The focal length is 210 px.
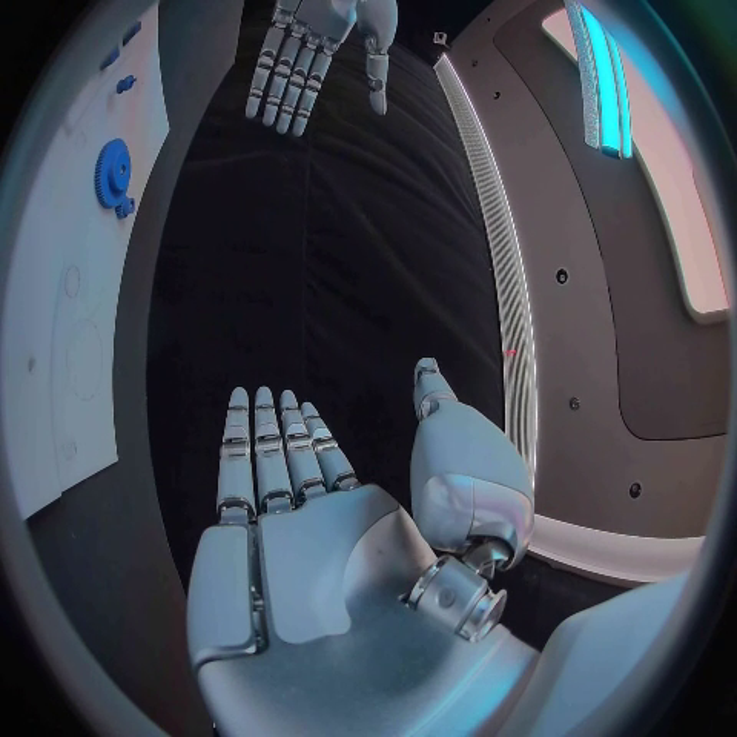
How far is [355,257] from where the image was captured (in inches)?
28.41

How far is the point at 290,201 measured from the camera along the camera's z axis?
0.607 meters

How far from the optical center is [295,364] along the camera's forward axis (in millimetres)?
597

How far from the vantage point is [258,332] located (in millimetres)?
548

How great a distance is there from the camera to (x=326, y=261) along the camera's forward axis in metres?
0.665

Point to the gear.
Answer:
(111, 172)

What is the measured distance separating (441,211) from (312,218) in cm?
78.9

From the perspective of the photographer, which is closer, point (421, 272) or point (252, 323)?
point (252, 323)

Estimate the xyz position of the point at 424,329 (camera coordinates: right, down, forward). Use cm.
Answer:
(26.0, -13.1, 85.7)

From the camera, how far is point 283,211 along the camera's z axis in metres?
0.595

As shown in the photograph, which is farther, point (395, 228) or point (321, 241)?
point (395, 228)

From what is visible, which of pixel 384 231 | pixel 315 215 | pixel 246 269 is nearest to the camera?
pixel 246 269

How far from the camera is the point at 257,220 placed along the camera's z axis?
0.551 meters

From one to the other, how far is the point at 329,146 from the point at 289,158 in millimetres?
207

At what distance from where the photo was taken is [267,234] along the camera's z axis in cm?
56.9

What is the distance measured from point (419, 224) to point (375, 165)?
32.3cm

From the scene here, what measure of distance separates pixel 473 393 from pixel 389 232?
72.8cm

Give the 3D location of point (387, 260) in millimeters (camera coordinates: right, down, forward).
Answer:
(97, -347, 792)
